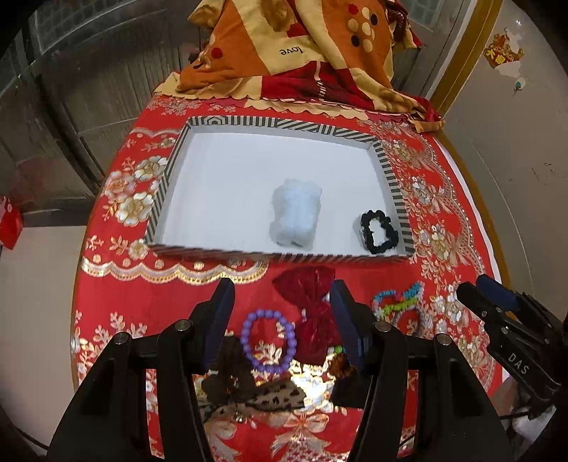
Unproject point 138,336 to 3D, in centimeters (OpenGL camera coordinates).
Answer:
(-16.7, -12.2, -19.4)

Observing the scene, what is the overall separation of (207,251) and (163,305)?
0.086 metres

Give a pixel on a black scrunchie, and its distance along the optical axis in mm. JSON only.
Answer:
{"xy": [378, 231], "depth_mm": 293}

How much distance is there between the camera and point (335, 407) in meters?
0.186

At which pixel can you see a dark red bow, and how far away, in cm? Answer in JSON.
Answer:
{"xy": [312, 313], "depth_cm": 21.5}

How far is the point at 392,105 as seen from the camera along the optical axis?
0.447 meters

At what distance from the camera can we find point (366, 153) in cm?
36.6

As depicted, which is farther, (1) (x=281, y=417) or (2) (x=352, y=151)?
(2) (x=352, y=151)

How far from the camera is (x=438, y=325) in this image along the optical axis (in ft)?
0.791

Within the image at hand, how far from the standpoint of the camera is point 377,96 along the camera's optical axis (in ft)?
1.448

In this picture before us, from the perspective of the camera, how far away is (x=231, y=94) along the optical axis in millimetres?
394

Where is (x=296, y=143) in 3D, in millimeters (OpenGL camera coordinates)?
(25, 151, -348)

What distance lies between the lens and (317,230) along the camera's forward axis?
281 mm

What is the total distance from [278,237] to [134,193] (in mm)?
227

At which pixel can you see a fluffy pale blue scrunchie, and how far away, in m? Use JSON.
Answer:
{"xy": [296, 217], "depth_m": 0.240}

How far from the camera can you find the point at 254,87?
0.391 meters

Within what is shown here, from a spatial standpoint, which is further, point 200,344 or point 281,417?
point 281,417

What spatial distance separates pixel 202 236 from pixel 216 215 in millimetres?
34

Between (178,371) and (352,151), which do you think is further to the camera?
(352,151)

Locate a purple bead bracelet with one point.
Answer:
(268,341)

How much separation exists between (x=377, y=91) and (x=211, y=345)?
60.0 cm
